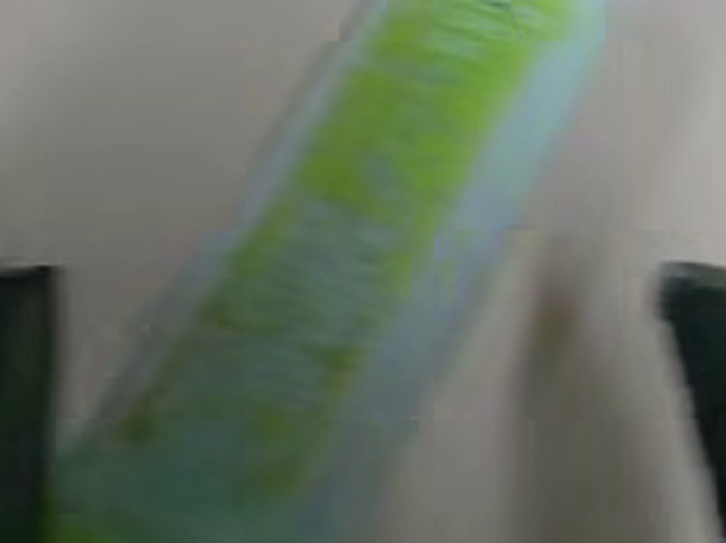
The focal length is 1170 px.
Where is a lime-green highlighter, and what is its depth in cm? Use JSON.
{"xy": [222, 485], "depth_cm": 10.0}
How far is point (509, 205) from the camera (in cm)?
12.0
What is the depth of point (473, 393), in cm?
11.7
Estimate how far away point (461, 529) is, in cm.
11.0
